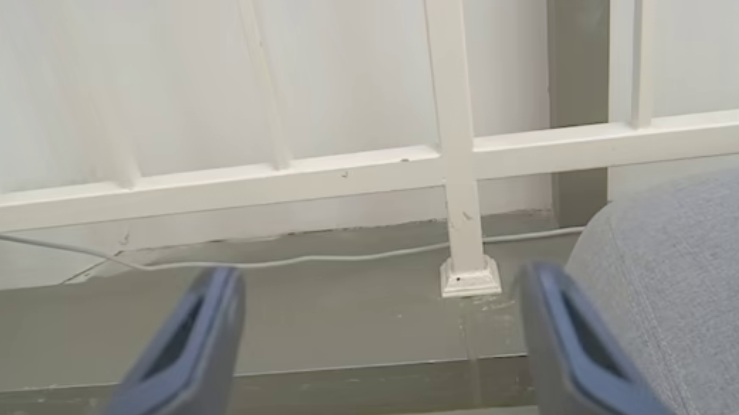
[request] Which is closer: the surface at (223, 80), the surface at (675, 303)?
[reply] the surface at (675, 303)
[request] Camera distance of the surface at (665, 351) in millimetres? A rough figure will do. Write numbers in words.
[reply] three hundred fifty-six millimetres
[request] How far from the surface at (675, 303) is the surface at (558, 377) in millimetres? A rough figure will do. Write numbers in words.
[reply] three hundred twenty-five millimetres
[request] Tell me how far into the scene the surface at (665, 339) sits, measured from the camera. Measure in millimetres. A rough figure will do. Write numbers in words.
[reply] three hundred sixty-two millimetres
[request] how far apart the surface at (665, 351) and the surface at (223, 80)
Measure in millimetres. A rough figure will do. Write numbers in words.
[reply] seven hundred ninety-one millimetres
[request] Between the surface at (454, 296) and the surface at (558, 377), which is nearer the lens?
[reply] the surface at (558, 377)
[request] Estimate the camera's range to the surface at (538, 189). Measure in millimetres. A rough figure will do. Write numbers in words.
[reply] one thousand forty-two millimetres
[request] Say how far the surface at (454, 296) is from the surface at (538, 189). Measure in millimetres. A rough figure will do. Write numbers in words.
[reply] two hundred eighty-seven millimetres
